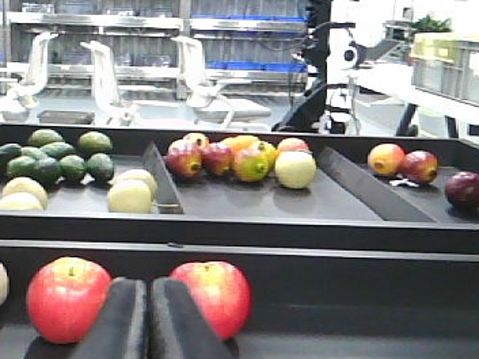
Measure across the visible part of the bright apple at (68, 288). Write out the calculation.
Physical span ~ 9.2 cm
Opposite edges: (44, 337), (83, 259)
Span in pixels = sqrt((83 - 44)**2 + (337 - 259)**2) = 87 px
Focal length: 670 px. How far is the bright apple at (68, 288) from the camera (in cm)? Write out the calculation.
Depth = focal length * physical span / span in pixels = 670 * 9.2 / 87 = 70.9 cm
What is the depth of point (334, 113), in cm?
230.3
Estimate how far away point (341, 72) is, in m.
2.256
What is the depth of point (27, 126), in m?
1.627
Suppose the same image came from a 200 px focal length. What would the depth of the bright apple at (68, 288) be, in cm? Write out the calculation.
Depth = focal length * physical span / span in pixels = 200 * 9.2 / 87 = 21.1 cm
